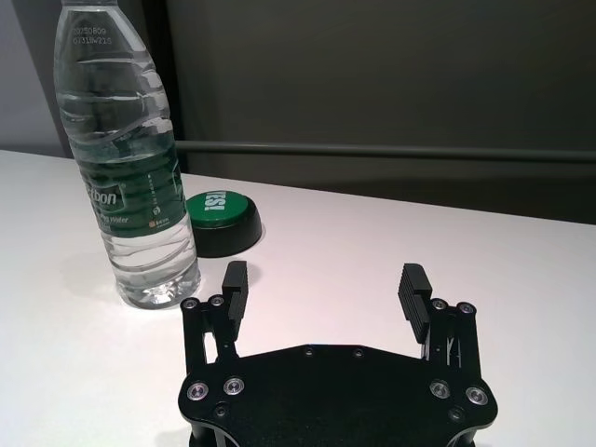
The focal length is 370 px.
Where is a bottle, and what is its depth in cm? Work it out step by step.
Pixel: (110, 93)
Edge pixels: (78, 165), (172, 134)
Size in pixels = √((172 - 78)² + (165 - 134)²) = 99 px
True size ≈ 5.7 cm
Depth = focal length × true size / size in pixels = 370 × 5.7 / 99 = 21.3 cm
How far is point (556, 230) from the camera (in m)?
0.372
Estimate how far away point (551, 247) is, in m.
0.346
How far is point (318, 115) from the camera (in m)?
0.859
